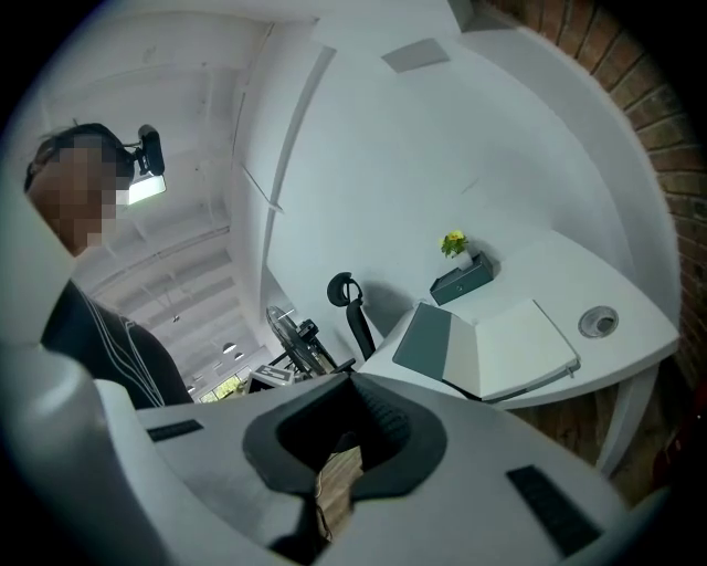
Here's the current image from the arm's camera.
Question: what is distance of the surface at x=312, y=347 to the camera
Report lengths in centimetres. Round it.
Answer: 138 centimetres

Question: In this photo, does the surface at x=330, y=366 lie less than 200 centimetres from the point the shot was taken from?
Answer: yes

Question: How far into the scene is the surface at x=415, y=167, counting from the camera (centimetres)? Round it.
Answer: 58 centimetres

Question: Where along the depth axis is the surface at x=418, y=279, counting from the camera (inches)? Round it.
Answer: 31 inches

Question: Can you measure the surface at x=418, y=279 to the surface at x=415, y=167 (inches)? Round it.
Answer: 20 inches

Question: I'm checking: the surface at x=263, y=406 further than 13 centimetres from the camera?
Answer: no

